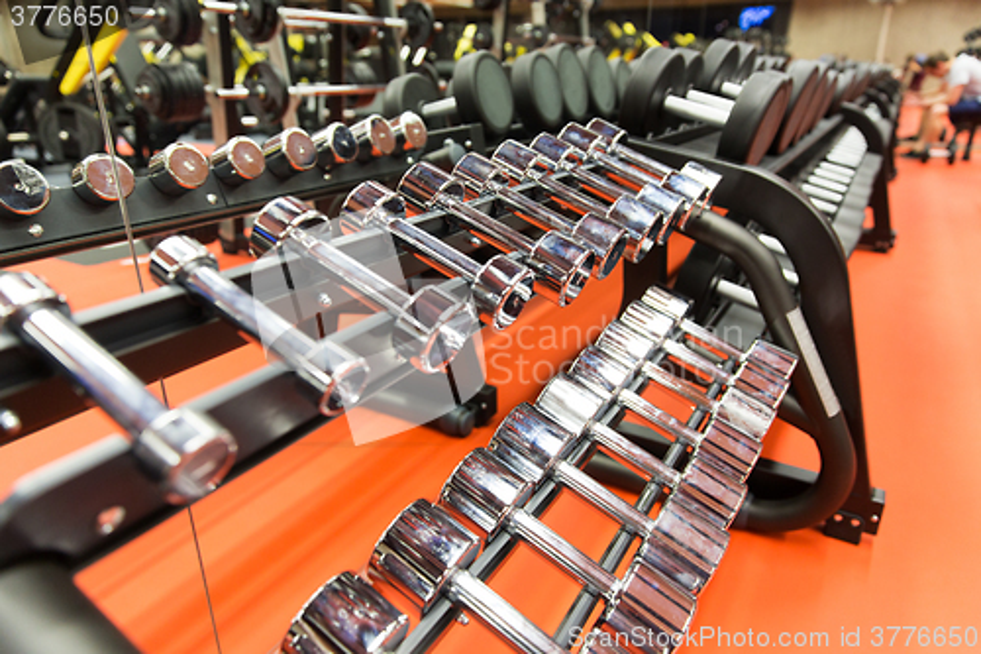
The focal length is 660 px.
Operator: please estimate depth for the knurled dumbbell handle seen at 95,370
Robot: 366 mm
